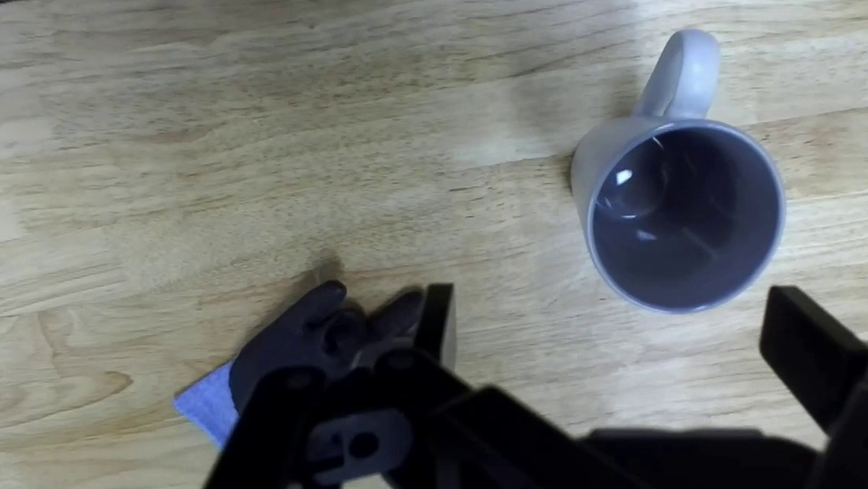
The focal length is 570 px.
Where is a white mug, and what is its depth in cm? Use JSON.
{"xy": [683, 226], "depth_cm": 32.3}
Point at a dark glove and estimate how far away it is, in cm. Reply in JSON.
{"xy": [274, 351], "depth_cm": 38.1}
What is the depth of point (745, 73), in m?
0.347
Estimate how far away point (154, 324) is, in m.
0.395
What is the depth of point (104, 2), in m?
0.338
